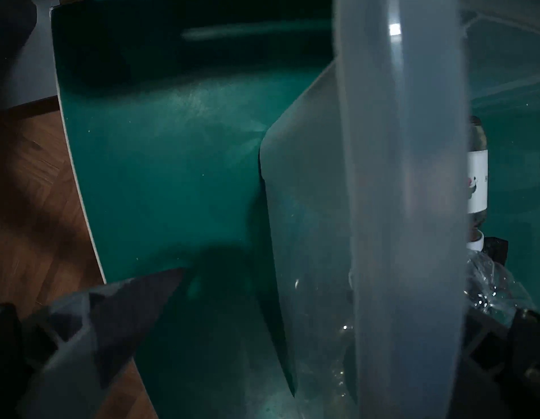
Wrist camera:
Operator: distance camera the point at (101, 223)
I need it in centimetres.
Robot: Roughly 16.5 centimetres
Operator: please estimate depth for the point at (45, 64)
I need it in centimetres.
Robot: Roughly 66.1 centimetres
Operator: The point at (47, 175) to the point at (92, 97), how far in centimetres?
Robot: Roughly 87.4 centimetres
